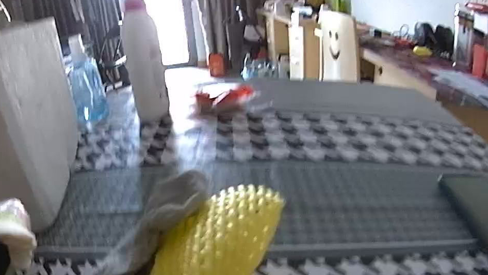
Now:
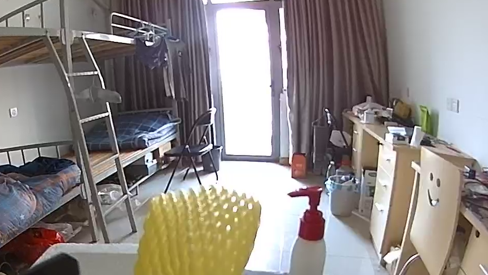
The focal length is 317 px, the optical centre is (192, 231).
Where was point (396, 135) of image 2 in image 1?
[302, 14]
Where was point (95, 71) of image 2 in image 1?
[0, 6]
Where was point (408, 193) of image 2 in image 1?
[316, 60]
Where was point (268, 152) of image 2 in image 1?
[186, 58]
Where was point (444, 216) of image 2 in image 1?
[346, 65]
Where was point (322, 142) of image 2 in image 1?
[236, 39]
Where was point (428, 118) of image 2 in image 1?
[340, 4]
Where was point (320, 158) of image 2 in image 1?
[237, 55]
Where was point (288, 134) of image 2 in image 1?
[203, 38]
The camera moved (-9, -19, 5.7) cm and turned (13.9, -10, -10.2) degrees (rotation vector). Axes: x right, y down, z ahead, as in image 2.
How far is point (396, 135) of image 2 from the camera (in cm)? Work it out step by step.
Same point in image 1: (302, 14)
Lens distortion: too large to triangulate
Depth ~ 146.5 cm
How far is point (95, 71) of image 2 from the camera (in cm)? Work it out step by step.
Same point in image 1: (0, 6)
Lens distortion: too large to triangulate
Depth ~ 187.5 cm
